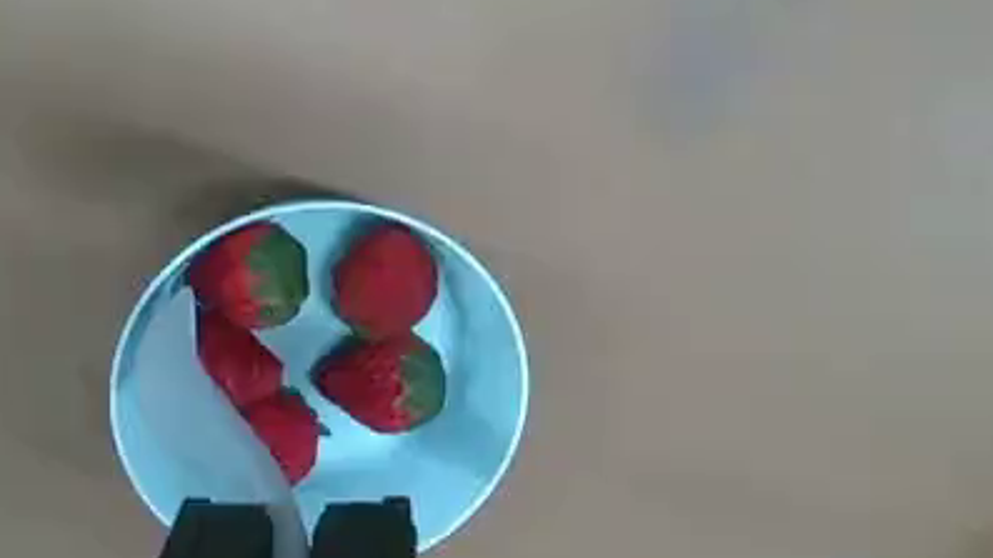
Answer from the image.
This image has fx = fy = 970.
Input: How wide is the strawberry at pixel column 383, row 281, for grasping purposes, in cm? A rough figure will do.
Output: 3 centimetres
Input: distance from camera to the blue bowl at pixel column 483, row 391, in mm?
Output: 299 millimetres
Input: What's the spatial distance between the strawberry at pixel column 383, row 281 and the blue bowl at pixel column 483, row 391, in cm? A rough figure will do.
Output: 5 centimetres
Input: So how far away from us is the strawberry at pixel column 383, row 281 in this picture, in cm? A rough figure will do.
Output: 28 centimetres
